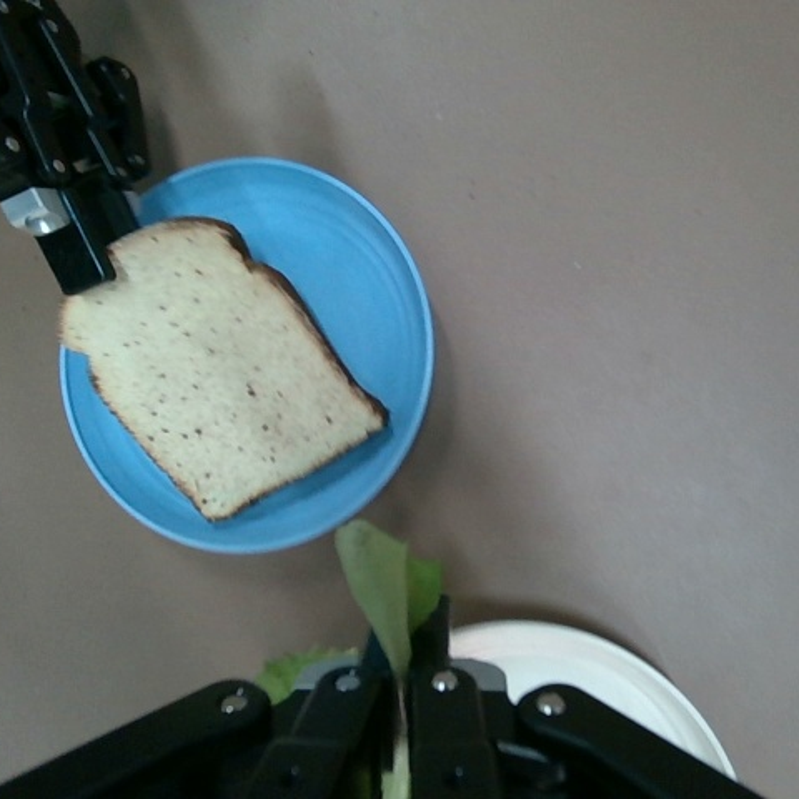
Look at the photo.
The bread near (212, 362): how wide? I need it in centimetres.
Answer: 13.7 centimetres
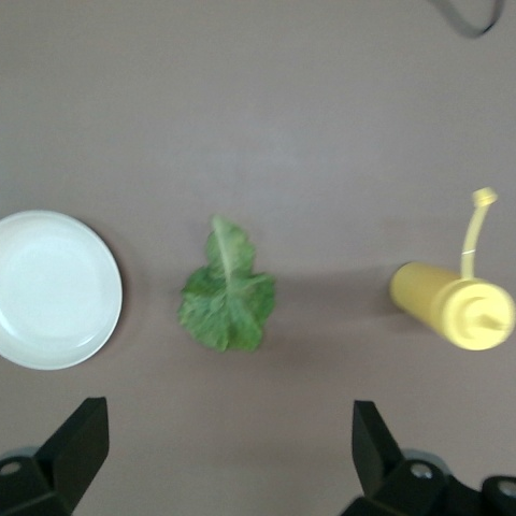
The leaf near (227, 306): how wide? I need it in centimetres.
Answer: 11.1 centimetres
